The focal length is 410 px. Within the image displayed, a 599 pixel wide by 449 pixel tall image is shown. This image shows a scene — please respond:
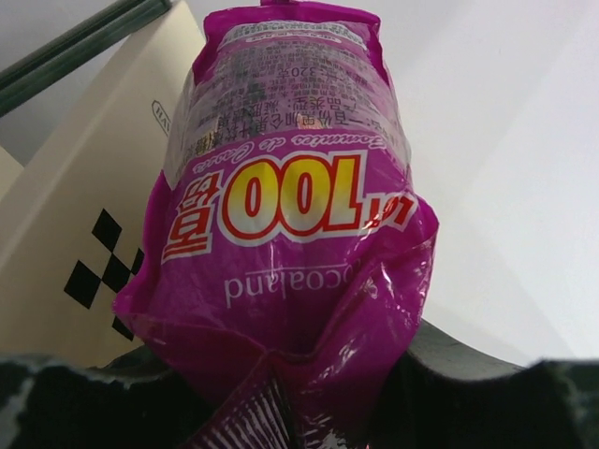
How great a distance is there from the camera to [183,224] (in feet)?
0.267

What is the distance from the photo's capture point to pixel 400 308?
7.3 cm

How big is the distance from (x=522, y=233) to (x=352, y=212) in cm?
63.2

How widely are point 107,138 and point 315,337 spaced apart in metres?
0.131

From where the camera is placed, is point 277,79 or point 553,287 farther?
point 553,287

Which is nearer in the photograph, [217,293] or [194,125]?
[217,293]

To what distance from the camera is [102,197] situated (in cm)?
15.4

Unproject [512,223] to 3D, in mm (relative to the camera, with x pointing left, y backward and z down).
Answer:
(-321, -599, -2)

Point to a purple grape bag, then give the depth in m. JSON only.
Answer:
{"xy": [290, 215], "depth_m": 0.077}

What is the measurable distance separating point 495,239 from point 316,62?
23.84 inches

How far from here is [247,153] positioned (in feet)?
0.273

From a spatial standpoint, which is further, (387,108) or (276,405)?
(387,108)

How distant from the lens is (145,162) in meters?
0.184

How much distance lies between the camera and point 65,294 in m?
0.132

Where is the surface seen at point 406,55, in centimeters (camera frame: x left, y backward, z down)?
(-11.8, -44.1, -18.6)

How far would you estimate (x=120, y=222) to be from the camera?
0.161 m

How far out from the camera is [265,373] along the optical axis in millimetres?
66

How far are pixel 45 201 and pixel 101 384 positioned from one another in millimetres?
109
